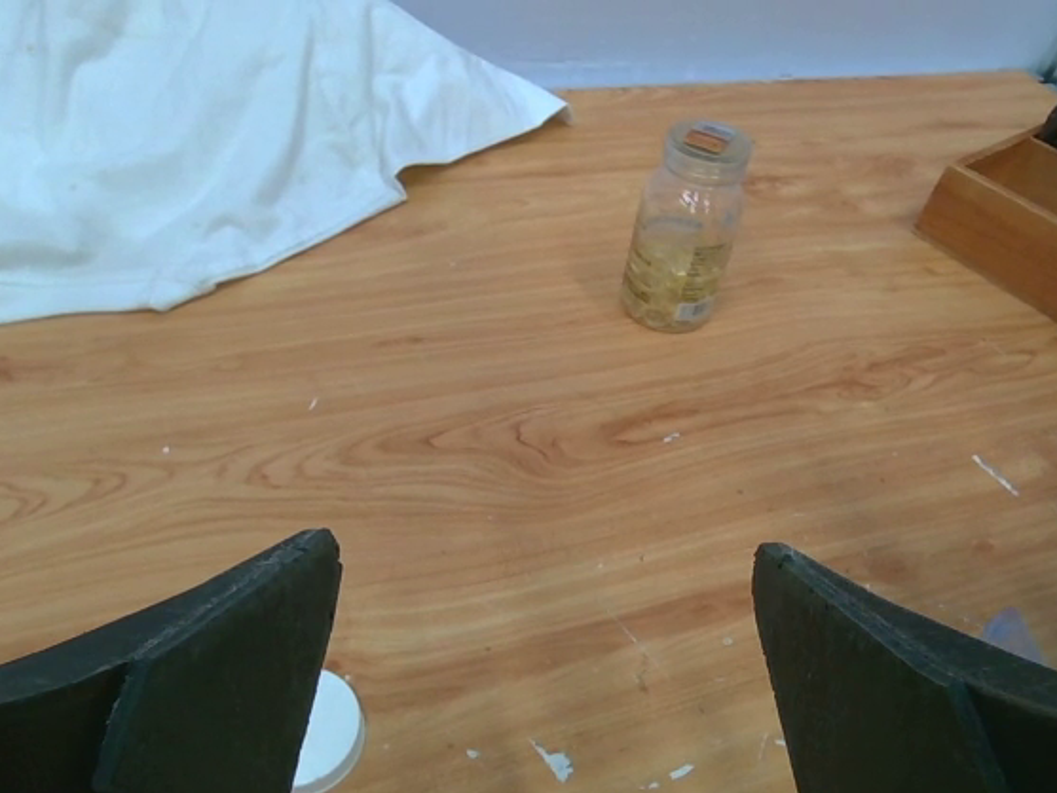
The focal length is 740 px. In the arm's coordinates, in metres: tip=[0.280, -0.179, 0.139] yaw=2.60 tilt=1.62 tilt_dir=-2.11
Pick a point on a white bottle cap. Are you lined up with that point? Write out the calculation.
White bottle cap: pixel (331, 750)
Where the gripper would land if it went straight down: (500, 779)
Offset right in the image: about -0.054 m
Offset up in the image: about 0.001 m
Image right, in the arm's axes = (cos(yaw), sin(yaw)) = (cos(2.60), sin(2.60)) = (-0.857, 0.516)
Image up, in the arm's axes = (-sin(yaw), cos(yaw)) = (-0.516, -0.857)
Move = offset right * image right + offset up * image up = -0.054 * (-0.857, 0.516) + 0.001 * (-0.516, -0.857) = (0.046, -0.029) m
New position = tip + move = (0.280, -0.179) + (0.046, -0.029) = (0.326, -0.208) m
Length of the move = sqrt(0.046^2 + (-0.029)^2) = 0.054 m
Lined up (within 0.02 m)? 0.054 >= 0.02, so no
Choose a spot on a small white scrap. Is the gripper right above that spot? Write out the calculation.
Small white scrap: pixel (558, 763)
Where the gripper would land if it went straight down: (500, 779)
Offset right in the image: about 0.019 m
Offset up in the image: about 0.006 m
Image right, in the arm's axes = (cos(yaw), sin(yaw)) = (cos(2.60), sin(2.60)) = (-0.857, 0.516)
Image up, in the arm's axes = (-sin(yaw), cos(yaw)) = (-0.516, -0.857)
Move = offset right * image right + offset up * image up = 0.019 * (-0.857, 0.516) + 0.006 * (-0.516, -0.857) = (-0.019, 0.005) m
New position = tip + move = (0.280, -0.179) + (-0.019, 0.005) = (0.261, -0.174) m
Length of the move = sqrt((-0.019)^2 + 0.005^2) = 0.01965 m
Lined up (within 0.02 m)? 0.01965 < 0.02, so yes
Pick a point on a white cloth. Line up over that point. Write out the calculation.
White cloth: pixel (129, 152)
Where the gripper would land if it went straight down: (500, 779)
Offset right in the image: about -0.219 m
Offset up in the image: about 0.296 m
Image right, in the arm's axes = (cos(yaw), sin(yaw)) = (cos(2.60), sin(2.60)) = (-0.857, 0.516)
Image up, in the arm's axes = (-sin(yaw), cos(yaw)) = (-0.516, -0.857)
Move = offset right * image right + offset up * image up = -0.219 * (-0.857, 0.516) + 0.296 * (-0.516, -0.857) = (0.035, -0.367) m
New position = tip + move = (0.280, -0.179) + (0.035, -0.367) = (0.315, -0.546) m
Length of the move = sqrt(0.035^2 + (-0.367)^2) = 0.369 m
Lined up before the move (within 0.02 m)? 0.369 >= 0.02, so no
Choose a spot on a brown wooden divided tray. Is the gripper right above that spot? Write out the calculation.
Brown wooden divided tray: pixel (1035, 219)
Where the gripper would land if it went straight down: (500, 779)
Offset right in the image: about 0.286 m
Offset up in the image: about 0.305 m
Image right, in the arm's axes = (cos(yaw), sin(yaw)) = (cos(2.60), sin(2.60)) = (-0.857, 0.516)
Image up, in the arm's axes = (-sin(yaw), cos(yaw)) = (-0.516, -0.857)
Move = offset right * image right + offset up * image up = 0.286 * (-0.857, 0.516) + 0.305 * (-0.516, -0.857) = (-0.402, -0.114) m
New position = tip + move = (0.280, -0.179) + (-0.402, -0.114) = (-0.122, -0.293) m
Length of the move = sqrt((-0.402)^2 + (-0.114)^2) = 0.418 m
Lined up (within 0.02 m)? 0.418 >= 0.02, so no
